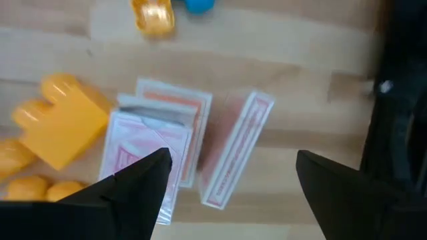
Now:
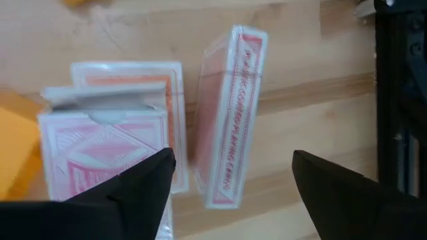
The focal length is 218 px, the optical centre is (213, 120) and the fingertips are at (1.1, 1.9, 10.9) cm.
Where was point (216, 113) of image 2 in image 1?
[226, 141]
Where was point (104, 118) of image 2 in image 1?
[151, 124]
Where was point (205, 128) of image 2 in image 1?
[216, 146]
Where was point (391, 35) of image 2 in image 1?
[384, 112]
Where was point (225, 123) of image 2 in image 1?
[230, 150]
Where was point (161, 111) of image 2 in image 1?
[189, 129]
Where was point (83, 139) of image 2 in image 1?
[133, 133]
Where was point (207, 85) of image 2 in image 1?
[226, 118]
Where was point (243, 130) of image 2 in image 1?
[241, 159]
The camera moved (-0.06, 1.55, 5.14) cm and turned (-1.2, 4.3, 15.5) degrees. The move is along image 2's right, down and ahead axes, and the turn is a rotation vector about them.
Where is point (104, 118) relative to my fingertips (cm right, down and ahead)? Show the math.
Same point in image 1: (151, 124)
Lens distortion: small
With the camera's turn undone = (151, 124) rotated by (1.2, -4.3, -15.5) degrees = (136, 139)
Disparity in x = 136 - 104 = 32 px
Pixels from centre = 136 - 213 = -77 px
Depth = (focal length * move right - pixels from centre * move ahead) / disparity = (218 * (-0.06) - (-77) * 5.14) / 32 = (-13.08 - (-395.78)) / 32 = 382.7 / 32 = 12.0 cm
Right of the camera = (x - centre x) * depth / focal length = (104 - 213) * 12.0 / 218 = -6.0 cm
Down from the camera = (y - centre y) * depth / focal length = (118 - 120) * 12.0 / 218 = -0.1 cm
From the fingertips = (right, down, depth) - fingertips = (-6.0, -0.1, 12.0) - (1.1, 1.9, 10.9) = (-7.1, -2.0, 1.1) cm
Between the fingers? no
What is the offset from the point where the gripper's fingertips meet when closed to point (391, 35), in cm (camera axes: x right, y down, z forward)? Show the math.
Same point in image 1: (384, 112)
Lens distortion: small
With the camera's turn undone = (384, 112) rotated by (1.2, -4.3, -15.5) degrees = (351, 67)
Disparity in x = 351 - 391 = -40 px
Pixels from centre = 351 - 213 = 138 px
Depth = (focal length * move right - pixels from centre * move ahead) / disparity = (218 * (-0.06) - 138 * 5.14) / (-40) = (-13.08 - 709.32) / (-40) = -722.4 / (-40) = 18.1 cm
Right of the camera ~ 14.9 cm
Down from the camera ~ -7.2 cm
From the fingertips = (right, down, depth) - fingertips = (14.9, -7.2, 18.1) - (1.1, 1.9, 10.9) = (13.8, -9.1, 7.2) cm
Between the fingers? no
